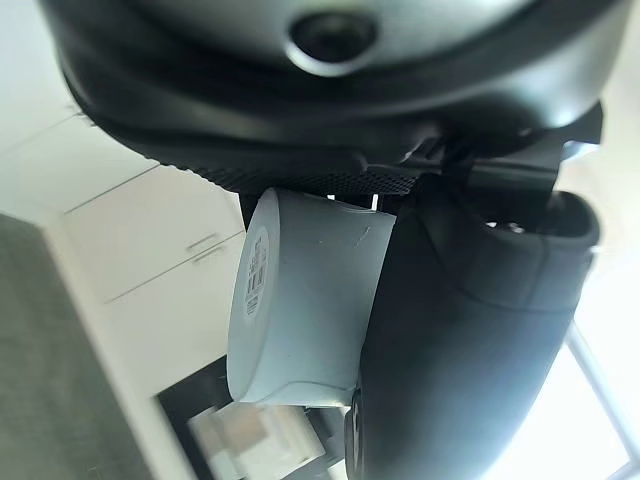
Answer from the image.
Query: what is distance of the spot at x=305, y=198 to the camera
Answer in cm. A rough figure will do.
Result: ~9 cm
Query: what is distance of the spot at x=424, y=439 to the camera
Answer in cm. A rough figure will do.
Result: ~7 cm
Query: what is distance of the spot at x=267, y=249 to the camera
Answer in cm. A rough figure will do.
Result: ~9 cm
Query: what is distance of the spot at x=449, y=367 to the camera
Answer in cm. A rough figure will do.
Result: ~7 cm
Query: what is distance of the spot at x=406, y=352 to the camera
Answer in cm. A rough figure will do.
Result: ~7 cm
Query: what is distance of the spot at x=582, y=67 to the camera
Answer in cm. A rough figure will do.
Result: ~4 cm
